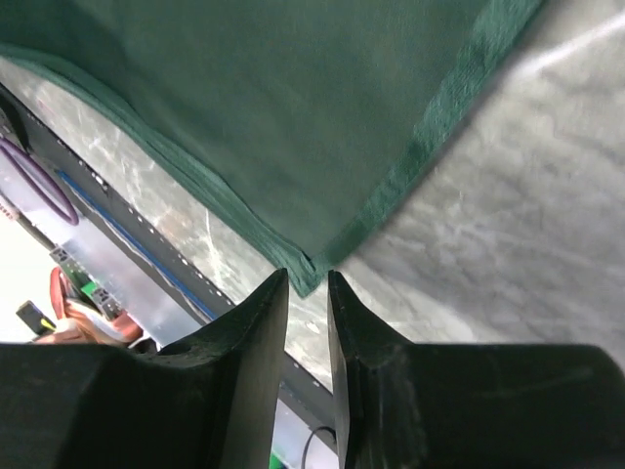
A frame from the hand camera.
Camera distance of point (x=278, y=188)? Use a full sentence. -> From where the picture was taken, point (x=278, y=188) is about 15.8 centimetres away.
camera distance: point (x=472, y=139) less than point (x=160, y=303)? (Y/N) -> Y
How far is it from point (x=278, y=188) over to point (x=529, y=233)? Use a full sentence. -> As the crow flies, point (x=278, y=188) to point (x=529, y=233) is 9.3 centimetres.
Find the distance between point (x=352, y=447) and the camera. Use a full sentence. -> The camera is separated from point (x=352, y=447) by 7.3 centimetres.
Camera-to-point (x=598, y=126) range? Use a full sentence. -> Relative to the camera, point (x=598, y=126) sits at a depth of 7.8 centimetres.
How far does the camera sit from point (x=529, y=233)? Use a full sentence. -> The estimated depth of point (x=529, y=233) from the camera is 10.3 centimetres.
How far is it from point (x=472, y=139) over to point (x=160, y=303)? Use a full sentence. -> The Euclidean distance from point (x=472, y=139) to point (x=160, y=303) measures 45.1 centimetres.
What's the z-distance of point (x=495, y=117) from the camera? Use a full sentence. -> The camera's distance to point (x=495, y=117) comes out to 9.0 centimetres.
